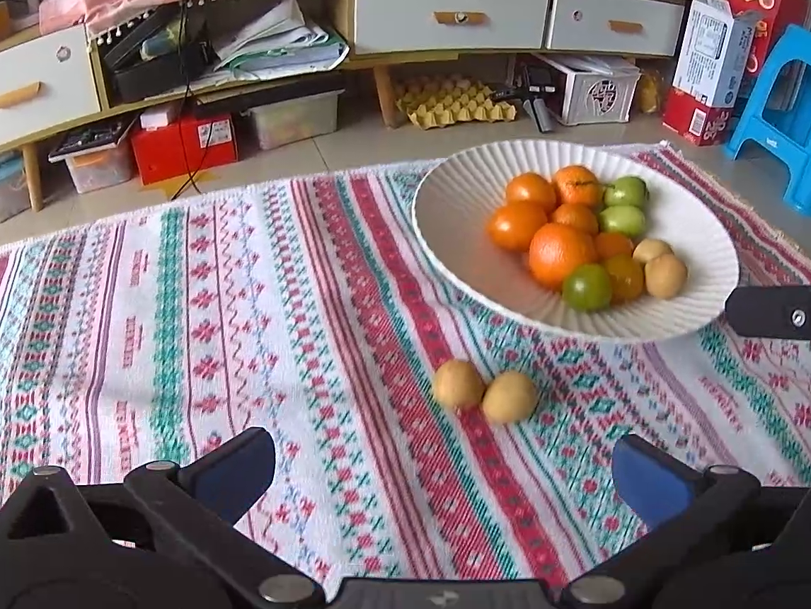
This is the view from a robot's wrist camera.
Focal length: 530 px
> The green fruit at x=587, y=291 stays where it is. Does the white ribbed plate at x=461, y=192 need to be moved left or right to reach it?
right
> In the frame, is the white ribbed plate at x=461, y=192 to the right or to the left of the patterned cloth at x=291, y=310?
right
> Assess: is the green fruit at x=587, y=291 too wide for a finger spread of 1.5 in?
no
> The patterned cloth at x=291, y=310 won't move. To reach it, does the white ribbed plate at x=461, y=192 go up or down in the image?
down
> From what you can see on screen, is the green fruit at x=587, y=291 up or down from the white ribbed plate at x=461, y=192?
down
